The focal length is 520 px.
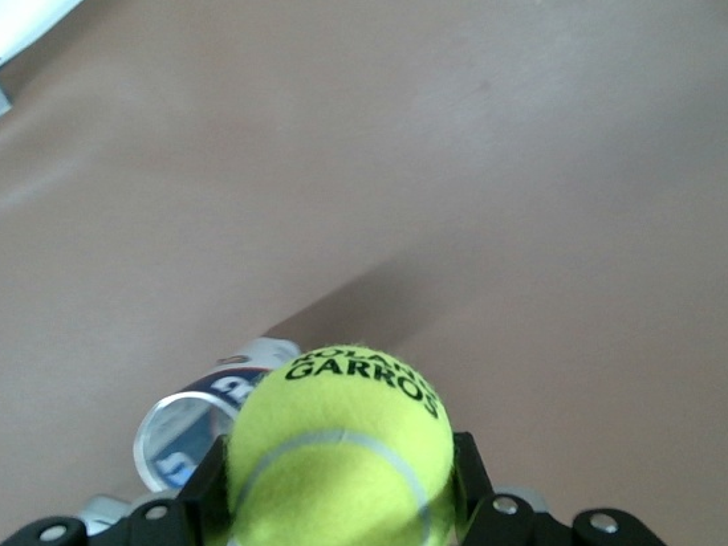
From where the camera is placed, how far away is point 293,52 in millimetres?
494

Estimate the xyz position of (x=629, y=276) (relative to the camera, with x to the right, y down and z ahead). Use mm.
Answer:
(266, 3, 504)

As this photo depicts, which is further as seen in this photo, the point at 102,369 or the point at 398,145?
the point at 102,369

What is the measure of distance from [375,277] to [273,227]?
0.375 ft

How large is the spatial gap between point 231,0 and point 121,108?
0.151 m

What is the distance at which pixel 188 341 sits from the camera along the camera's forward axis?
0.540 metres

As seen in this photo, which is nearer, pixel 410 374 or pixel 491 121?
pixel 410 374

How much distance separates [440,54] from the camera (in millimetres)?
487

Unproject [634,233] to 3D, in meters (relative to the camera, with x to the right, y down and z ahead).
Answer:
(0.268, -0.039, 0.498)

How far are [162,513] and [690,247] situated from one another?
1.764ft

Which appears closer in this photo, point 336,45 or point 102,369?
point 336,45

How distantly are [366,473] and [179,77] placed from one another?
489 mm

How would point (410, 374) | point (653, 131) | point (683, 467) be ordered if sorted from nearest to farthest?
point (410, 374), point (653, 131), point (683, 467)

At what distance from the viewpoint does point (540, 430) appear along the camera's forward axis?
0.530 meters

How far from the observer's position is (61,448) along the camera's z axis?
56.4 centimetres

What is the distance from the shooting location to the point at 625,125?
485 mm

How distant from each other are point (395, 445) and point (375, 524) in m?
0.017

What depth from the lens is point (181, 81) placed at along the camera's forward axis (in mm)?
504

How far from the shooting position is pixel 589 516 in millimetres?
105

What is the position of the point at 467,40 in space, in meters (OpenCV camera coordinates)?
(0.099, -0.223, 0.484)

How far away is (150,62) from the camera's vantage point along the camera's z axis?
0.503m

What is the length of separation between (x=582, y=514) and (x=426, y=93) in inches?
17.57

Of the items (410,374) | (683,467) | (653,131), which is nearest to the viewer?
(410,374)
